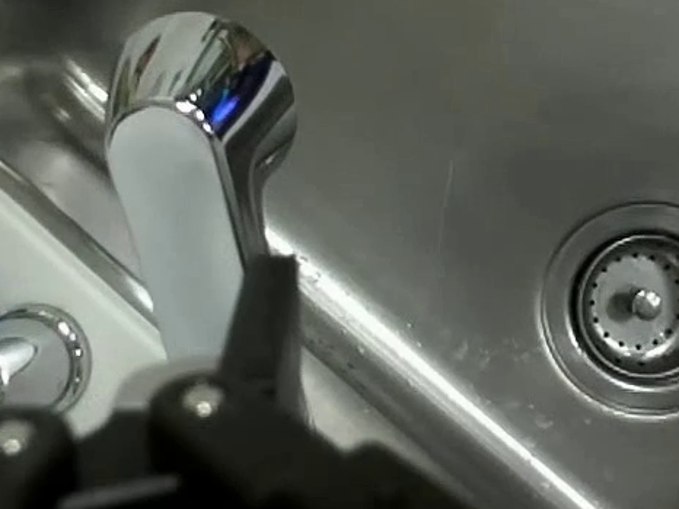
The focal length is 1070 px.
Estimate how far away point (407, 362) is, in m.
0.594
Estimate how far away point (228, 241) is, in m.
0.303
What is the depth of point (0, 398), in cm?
43.2
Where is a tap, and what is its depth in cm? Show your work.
Pixel: (203, 101)
Edges: (154, 320), (222, 21)
Apparent size = sqrt((222 - 154)^2 + (320 - 21)^2) = 307 px
Real size: about 9.1 cm
Distance = focal length * real size / apparent size = 1070 * 9.1 / 307 = 31.7 cm
